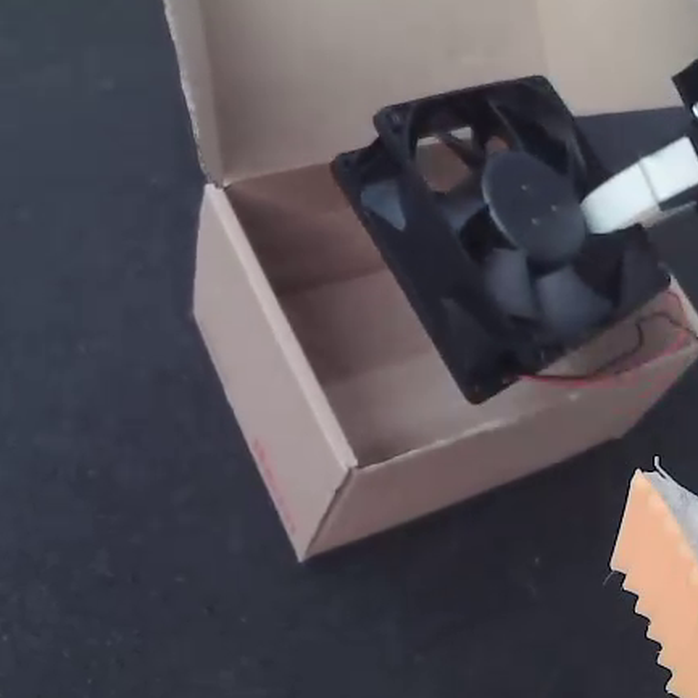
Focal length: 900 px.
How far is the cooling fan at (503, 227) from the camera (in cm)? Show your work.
Actual size ≈ 9.5 cm
Edges: (427, 98), (574, 347)
Size in pixels = √((574 − 427)² + (347 − 98)²) = 289 px
Distance from the camera = focal length × actual size ÷ size in pixels = 900 × 9.5 ÷ 289 = 29.6 cm
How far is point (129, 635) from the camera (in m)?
0.323
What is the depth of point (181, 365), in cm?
39.0
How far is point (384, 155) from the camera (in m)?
0.285
